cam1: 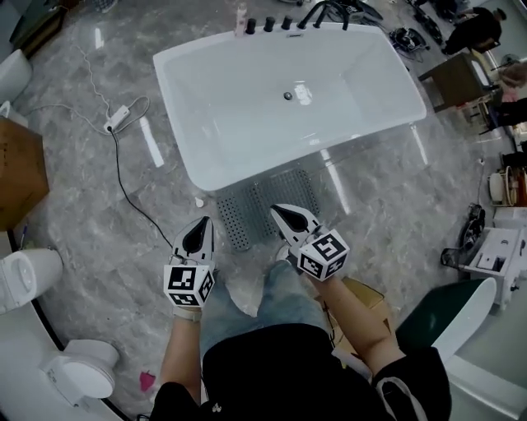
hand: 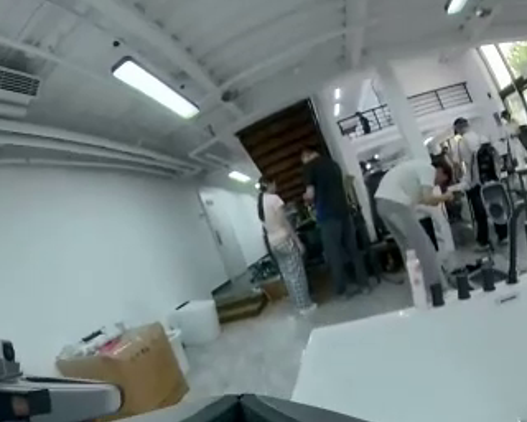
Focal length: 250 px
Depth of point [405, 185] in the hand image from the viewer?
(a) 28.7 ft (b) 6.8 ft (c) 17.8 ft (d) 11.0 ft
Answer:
(b)
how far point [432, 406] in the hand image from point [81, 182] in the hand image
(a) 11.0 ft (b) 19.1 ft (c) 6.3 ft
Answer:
(a)
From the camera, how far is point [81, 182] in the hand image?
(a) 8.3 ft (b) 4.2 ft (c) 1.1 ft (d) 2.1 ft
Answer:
(a)
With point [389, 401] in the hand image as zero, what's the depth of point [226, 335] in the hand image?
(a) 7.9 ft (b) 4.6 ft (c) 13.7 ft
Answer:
(a)
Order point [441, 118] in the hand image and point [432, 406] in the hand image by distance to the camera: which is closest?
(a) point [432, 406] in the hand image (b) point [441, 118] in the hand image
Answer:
(a)
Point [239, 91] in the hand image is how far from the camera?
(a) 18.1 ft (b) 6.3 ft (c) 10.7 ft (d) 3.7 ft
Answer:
(c)
